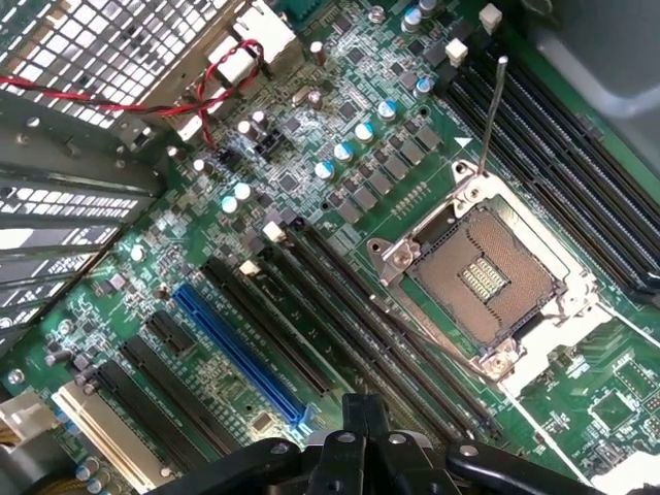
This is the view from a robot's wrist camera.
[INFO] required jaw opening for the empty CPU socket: 88 mm
